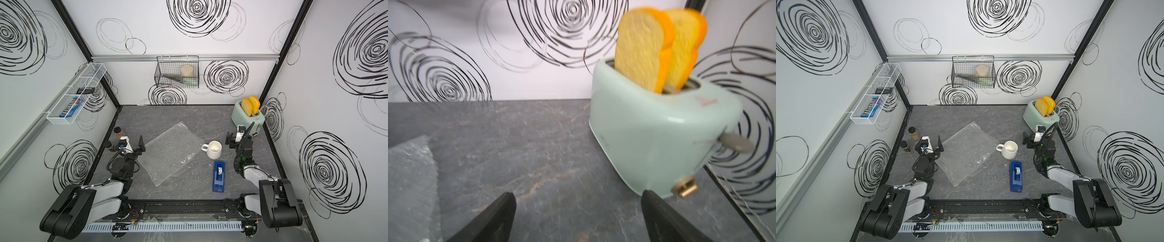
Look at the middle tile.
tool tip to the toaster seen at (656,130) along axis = 72 millimeters
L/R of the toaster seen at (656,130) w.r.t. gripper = right
